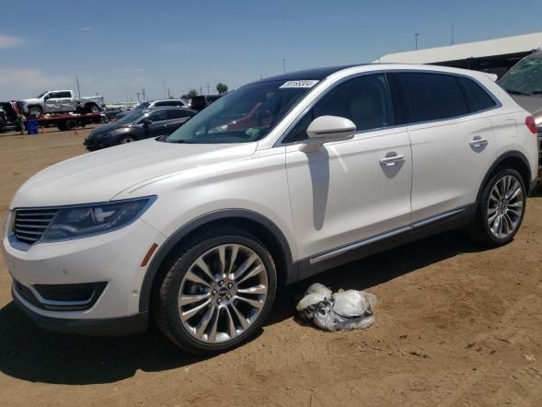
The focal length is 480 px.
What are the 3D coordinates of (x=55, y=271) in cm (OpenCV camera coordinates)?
(-118, 37, 263)

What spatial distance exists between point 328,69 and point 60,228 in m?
2.30

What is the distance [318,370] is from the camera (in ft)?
9.28

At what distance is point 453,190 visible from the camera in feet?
13.4

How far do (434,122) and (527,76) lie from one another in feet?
17.2

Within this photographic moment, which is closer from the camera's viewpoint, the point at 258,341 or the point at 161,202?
the point at 161,202

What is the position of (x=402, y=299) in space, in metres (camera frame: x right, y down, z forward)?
(1.03, 0.75, 3.70)

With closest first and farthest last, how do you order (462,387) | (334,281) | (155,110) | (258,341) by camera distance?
1. (462,387)
2. (258,341)
3. (334,281)
4. (155,110)

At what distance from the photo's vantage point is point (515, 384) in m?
2.58

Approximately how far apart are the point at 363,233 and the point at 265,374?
1274mm

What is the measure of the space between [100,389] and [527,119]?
14.6 feet

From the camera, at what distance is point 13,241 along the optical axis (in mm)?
3017

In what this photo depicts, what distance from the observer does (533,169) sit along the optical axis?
15.6 feet

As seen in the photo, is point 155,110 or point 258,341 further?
point 155,110

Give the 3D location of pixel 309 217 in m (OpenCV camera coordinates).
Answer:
(0.26, 0.10, 3.23)

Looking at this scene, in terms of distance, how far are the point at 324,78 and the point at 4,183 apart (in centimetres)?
938

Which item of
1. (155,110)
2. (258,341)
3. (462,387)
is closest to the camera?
(462,387)

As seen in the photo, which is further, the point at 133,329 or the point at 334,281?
the point at 334,281

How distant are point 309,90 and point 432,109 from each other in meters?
1.24

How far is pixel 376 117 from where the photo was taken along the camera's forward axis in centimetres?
369

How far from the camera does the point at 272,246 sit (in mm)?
3174

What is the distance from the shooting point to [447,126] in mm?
4042

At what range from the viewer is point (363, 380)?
2.71 m
